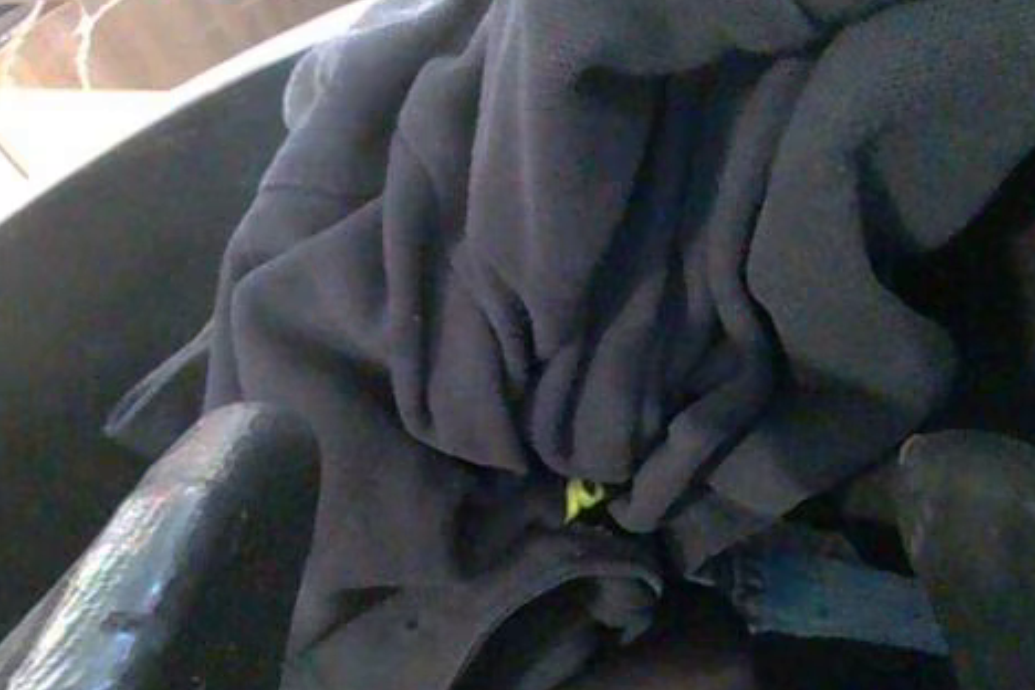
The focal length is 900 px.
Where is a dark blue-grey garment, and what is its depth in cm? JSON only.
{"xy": [580, 220], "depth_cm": 13.6}
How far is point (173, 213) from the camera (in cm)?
22.7
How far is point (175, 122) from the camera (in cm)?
21.4
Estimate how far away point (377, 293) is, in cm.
15.8
